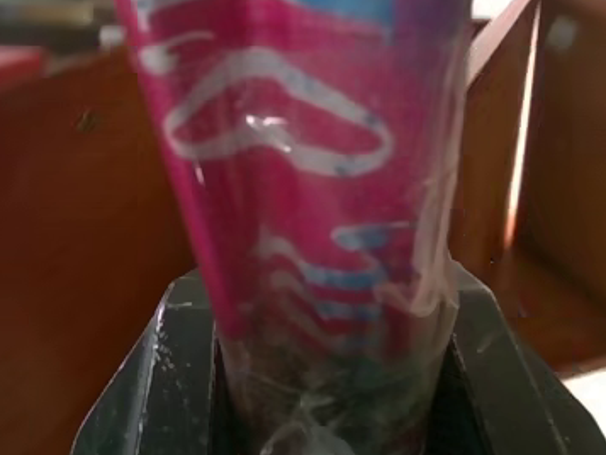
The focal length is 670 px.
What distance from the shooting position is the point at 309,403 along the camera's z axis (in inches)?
2.42

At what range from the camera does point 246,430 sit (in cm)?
6.6

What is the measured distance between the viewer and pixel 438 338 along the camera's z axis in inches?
2.50

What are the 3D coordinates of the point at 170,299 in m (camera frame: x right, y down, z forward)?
(-0.015, 0.008, 0.073)

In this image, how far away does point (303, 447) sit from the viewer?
6.4cm

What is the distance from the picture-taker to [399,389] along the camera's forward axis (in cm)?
6.2

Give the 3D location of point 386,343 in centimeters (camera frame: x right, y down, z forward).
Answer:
(0.7, 1.0, 5.9)

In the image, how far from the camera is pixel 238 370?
62 millimetres

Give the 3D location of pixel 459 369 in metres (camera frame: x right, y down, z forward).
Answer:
(0.015, 0.014, 0.066)

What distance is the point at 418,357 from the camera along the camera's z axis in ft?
0.20

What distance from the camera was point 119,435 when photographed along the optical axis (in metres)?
0.06

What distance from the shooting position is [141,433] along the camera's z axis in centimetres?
6.0
